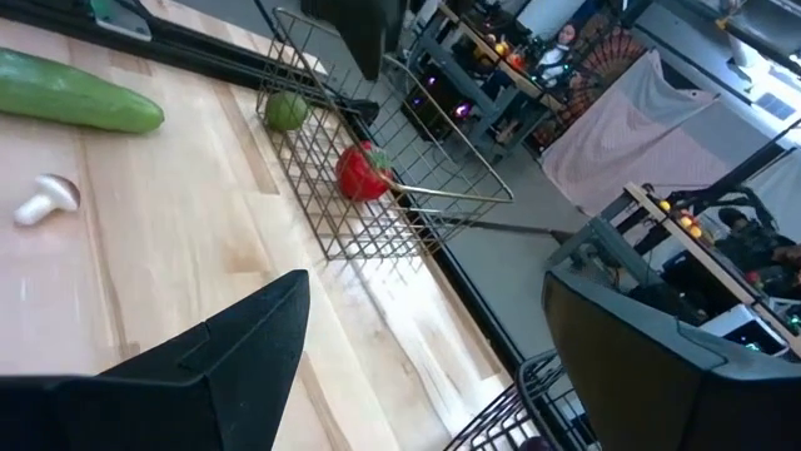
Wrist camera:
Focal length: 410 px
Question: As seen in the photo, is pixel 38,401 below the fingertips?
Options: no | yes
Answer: yes

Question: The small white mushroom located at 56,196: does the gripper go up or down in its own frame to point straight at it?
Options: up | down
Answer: down

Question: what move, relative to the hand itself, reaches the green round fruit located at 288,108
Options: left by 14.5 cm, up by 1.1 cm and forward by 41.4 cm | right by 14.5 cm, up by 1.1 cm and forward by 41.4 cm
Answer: left by 14.5 cm, up by 1.1 cm and forward by 41.4 cm

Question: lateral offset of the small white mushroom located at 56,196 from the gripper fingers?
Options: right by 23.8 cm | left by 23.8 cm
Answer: left by 23.8 cm

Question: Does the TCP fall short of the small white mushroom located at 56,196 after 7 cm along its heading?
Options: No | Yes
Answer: Yes

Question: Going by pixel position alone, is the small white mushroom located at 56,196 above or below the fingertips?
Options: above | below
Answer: above

